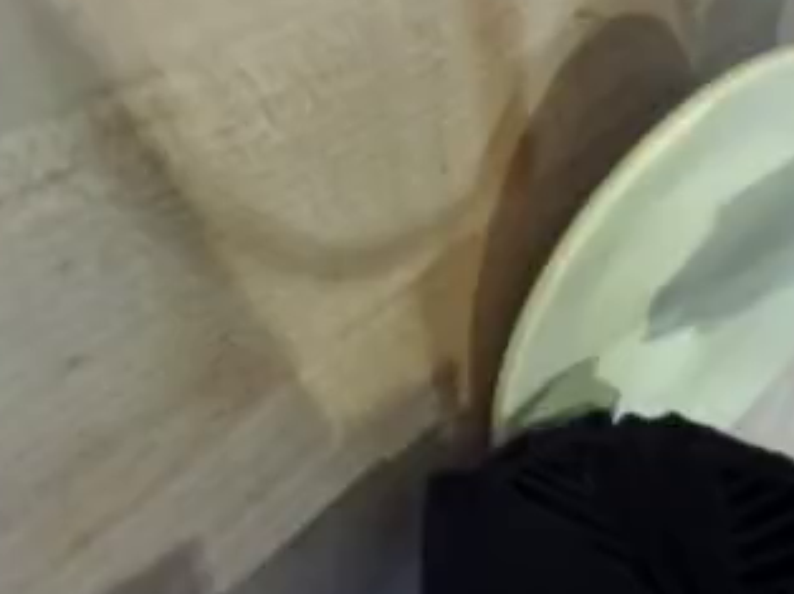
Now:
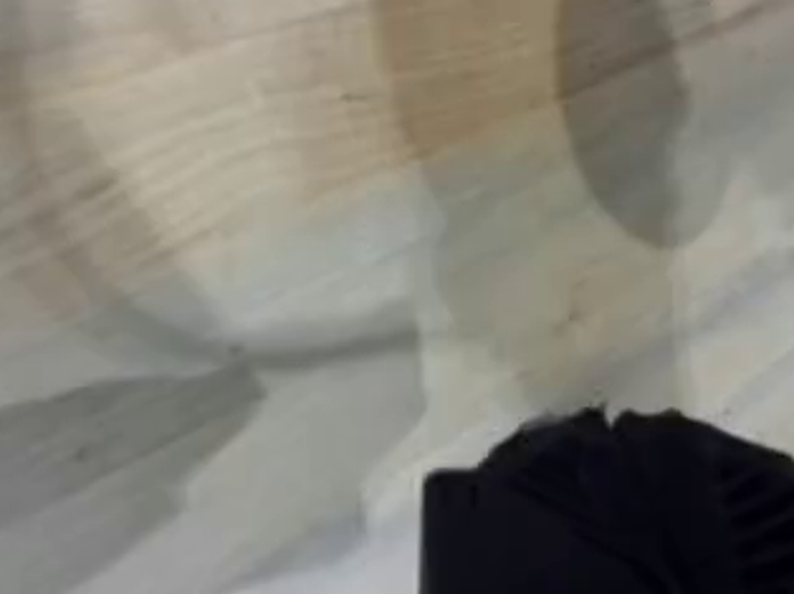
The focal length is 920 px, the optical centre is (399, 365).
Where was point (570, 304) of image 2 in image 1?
hidden
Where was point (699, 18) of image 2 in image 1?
hidden
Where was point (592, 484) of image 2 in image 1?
on the gripper
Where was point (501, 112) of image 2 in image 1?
hidden
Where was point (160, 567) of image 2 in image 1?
out of view
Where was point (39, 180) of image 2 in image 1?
out of view
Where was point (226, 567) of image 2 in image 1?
out of view
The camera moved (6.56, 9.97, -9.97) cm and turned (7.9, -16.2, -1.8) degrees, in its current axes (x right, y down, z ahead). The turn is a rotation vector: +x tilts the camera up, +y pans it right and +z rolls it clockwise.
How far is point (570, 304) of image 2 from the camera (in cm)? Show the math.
Same point in image 1: hidden, so can't triangulate
Estimated depth ≈ 32.3 cm
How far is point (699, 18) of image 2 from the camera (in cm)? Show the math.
Same point in image 1: hidden, so can't triangulate
Estimated depth ≈ 33.2 cm
